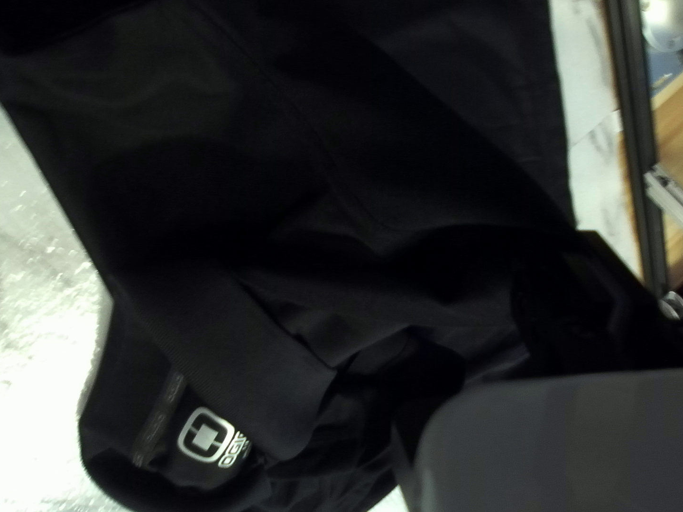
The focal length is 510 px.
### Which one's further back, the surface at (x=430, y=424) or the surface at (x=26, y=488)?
The surface at (x=26, y=488), it's more distant.

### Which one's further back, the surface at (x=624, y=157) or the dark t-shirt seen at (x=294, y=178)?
The surface at (x=624, y=157), it's more distant.

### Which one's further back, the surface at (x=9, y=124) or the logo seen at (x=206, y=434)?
The logo seen at (x=206, y=434), it's more distant.

